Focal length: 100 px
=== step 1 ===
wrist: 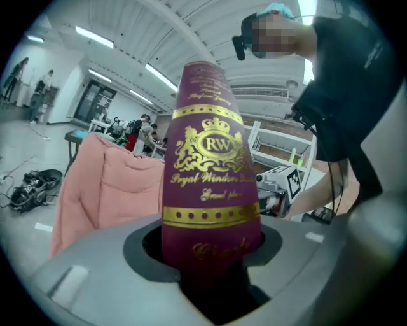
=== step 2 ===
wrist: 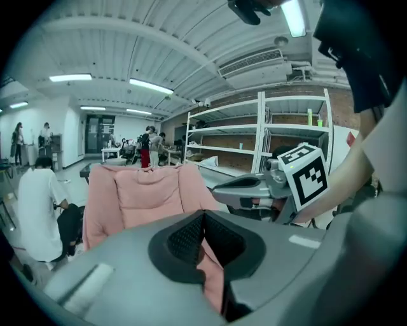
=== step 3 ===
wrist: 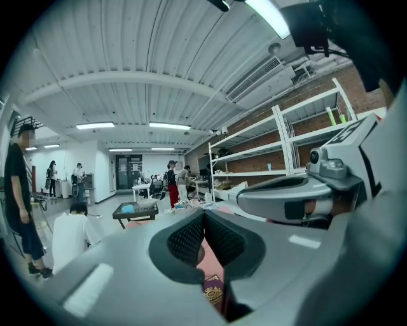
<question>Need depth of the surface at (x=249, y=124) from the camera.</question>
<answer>Somewhere near 2.35 m.</answer>
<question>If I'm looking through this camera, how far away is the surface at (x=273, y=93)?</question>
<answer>The camera is 1.48 m from the surface at (x=273, y=93).</answer>
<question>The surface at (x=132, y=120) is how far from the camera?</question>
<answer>Depth: 2.56 m.</answer>
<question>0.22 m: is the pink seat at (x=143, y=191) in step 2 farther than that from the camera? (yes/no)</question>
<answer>yes</answer>
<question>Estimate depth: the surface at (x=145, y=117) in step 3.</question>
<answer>The depth is 2.57 m.</answer>
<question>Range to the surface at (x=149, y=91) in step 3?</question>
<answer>Roughly 1.65 m from the viewpoint.</answer>
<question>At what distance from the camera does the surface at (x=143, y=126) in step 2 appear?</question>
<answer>Close to 4.93 m.</answer>
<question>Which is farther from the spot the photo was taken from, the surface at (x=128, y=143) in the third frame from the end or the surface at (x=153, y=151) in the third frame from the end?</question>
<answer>The surface at (x=153, y=151) in the third frame from the end, by depth.</answer>
